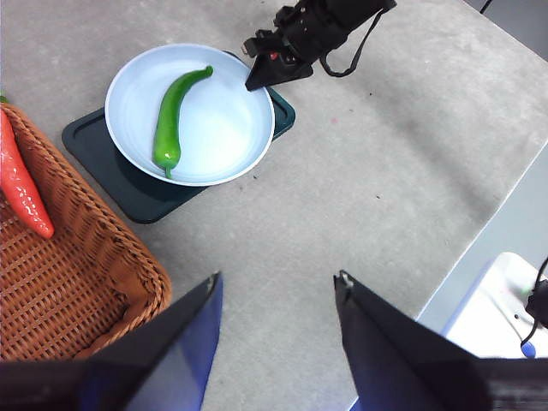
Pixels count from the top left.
The depth of pixel (307, 174) is 20.2 in.
Looking through the camera, pixel (383, 204) is about 20.2 in away.
From the viewpoint of this photo, pixel (487, 288) is 19.1 in away.
Pixel (535, 122) is at a depth of 25.8 in.
The direct distance between pixel (535, 122) and pixel (210, 342) works out to 28.7 in.
A straight line from pixel (307, 174) to pixel (487, 288) would be 10.5 in long.
